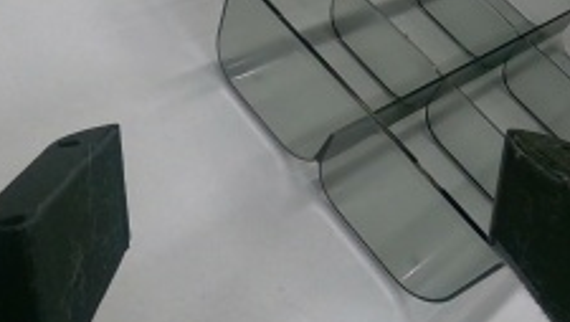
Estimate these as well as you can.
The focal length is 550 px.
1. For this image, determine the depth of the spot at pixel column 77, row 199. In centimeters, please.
Its depth is about 8.3 centimeters.
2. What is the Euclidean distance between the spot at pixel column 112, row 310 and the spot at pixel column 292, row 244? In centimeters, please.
Estimated: 6.0 centimeters.
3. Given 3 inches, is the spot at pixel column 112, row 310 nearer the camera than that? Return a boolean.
false
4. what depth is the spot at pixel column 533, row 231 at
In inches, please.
Roughly 3.8 inches from the viewpoint.
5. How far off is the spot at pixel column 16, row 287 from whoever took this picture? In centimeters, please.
I'd say 7.0 centimeters.
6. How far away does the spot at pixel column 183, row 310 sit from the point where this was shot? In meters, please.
The depth is 0.156 meters.
